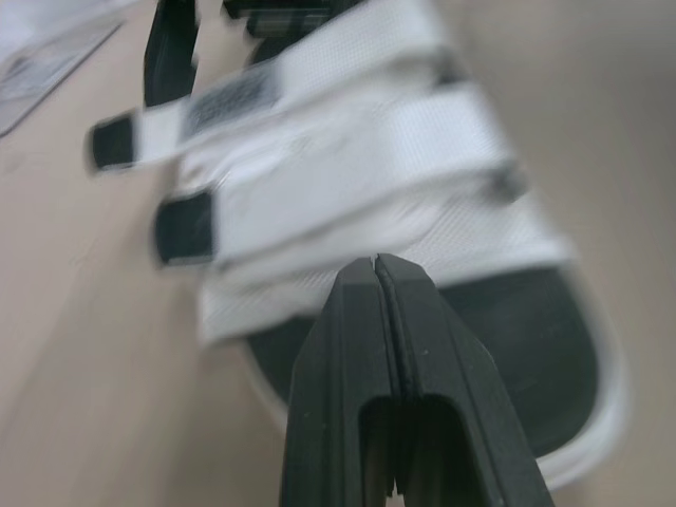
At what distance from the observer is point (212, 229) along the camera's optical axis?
0.397 feet

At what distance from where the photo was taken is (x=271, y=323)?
11.4 cm

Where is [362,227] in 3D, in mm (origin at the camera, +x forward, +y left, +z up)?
(105, -6, 6)

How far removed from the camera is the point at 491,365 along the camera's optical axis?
62 millimetres

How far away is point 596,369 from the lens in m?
0.089

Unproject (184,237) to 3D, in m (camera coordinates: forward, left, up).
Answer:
(0.124, 0.046, 0.004)

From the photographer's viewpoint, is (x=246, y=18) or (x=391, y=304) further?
(x=246, y=18)

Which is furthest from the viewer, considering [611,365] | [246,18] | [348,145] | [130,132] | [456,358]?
[246,18]

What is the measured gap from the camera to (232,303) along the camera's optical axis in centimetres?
11.8

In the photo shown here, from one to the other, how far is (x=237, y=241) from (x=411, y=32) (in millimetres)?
80

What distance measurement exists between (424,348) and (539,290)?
49mm

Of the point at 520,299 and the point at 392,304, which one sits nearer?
the point at 392,304

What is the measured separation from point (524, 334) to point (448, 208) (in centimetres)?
3.5

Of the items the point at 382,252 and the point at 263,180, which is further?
the point at 263,180

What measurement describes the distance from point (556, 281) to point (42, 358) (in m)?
0.214

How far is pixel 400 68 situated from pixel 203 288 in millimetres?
87

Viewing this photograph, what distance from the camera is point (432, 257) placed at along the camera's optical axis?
0.105 metres

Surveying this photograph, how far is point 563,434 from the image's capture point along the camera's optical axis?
0.083m

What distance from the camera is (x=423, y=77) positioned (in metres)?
0.122

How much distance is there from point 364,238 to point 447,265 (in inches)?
0.85

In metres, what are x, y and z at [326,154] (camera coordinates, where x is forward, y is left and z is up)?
(0.117, 0.003, 0.027)

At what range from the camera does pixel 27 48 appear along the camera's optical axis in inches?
21.28

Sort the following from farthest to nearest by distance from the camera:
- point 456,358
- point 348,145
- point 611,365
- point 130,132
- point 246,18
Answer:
point 246,18 > point 130,132 > point 348,145 > point 611,365 > point 456,358
